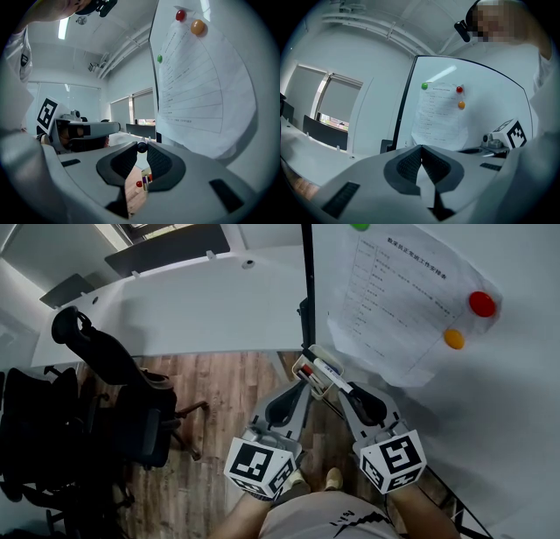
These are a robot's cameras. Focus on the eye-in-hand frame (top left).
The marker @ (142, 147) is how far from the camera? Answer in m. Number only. 0.098
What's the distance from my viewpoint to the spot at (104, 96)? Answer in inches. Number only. 95.9
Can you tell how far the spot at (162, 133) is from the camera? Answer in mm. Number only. 154
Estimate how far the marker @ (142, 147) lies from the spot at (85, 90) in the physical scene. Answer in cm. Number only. 280.9
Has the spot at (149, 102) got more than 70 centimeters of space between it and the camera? Yes
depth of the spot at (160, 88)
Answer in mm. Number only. 219
